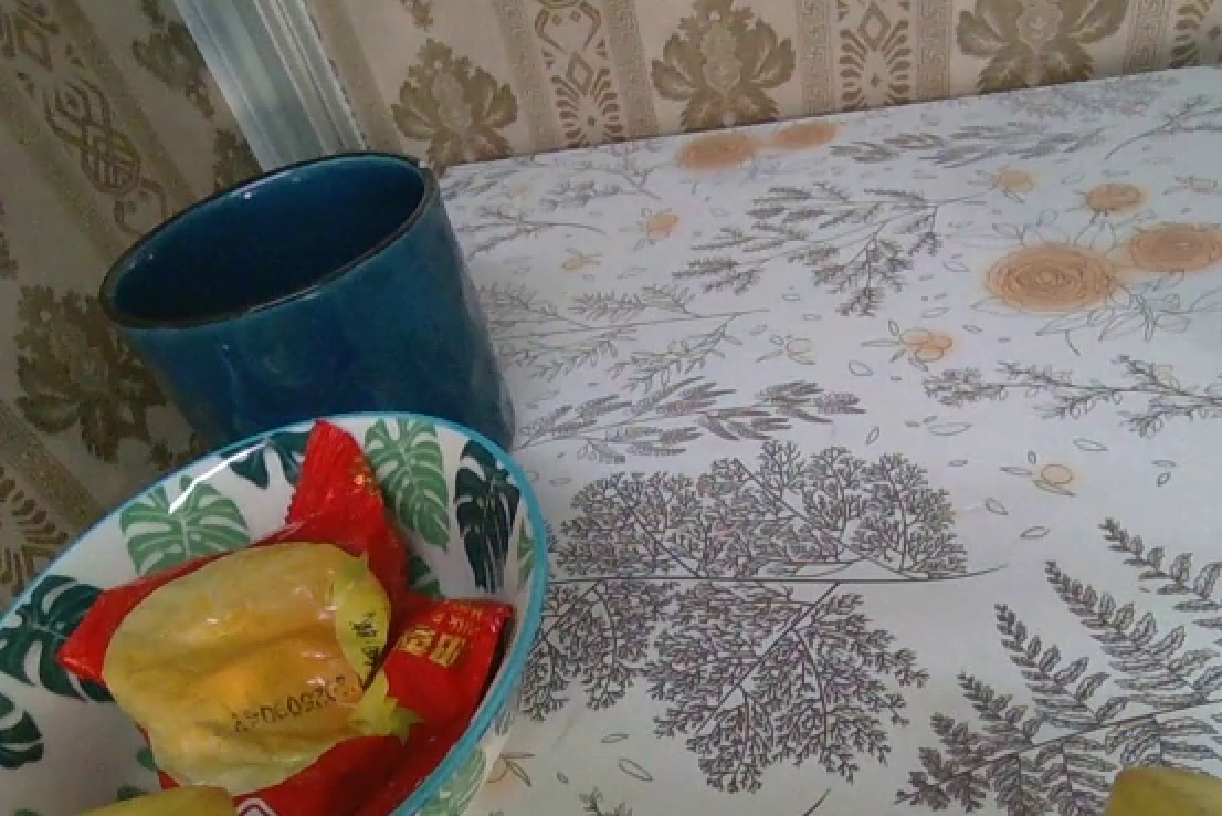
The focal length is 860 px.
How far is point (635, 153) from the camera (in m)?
0.42
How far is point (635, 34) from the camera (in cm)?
40.8
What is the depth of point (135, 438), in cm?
36.0
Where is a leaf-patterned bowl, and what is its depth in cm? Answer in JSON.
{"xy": [491, 496], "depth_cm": 18.8}
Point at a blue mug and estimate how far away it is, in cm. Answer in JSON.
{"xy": [303, 297], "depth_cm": 19.2}
